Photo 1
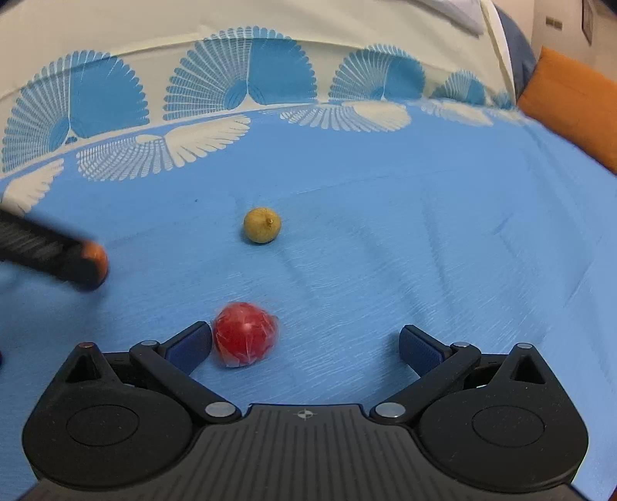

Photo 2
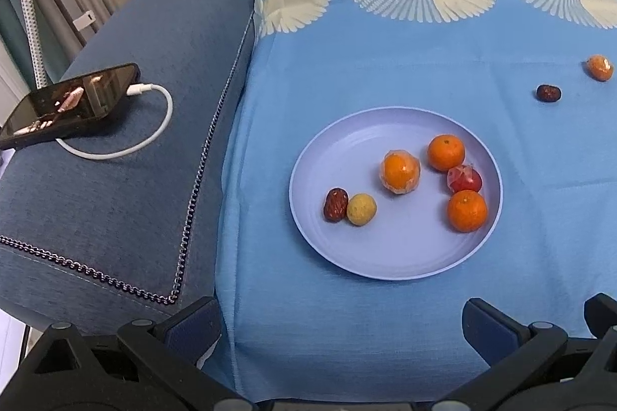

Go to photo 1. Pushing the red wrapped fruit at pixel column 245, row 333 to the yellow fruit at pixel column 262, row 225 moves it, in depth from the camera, farther
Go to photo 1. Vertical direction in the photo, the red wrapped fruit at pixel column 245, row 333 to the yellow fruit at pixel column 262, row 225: up.
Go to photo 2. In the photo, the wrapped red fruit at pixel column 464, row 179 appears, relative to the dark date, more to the right.
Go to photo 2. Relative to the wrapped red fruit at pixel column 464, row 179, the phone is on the left in the image.
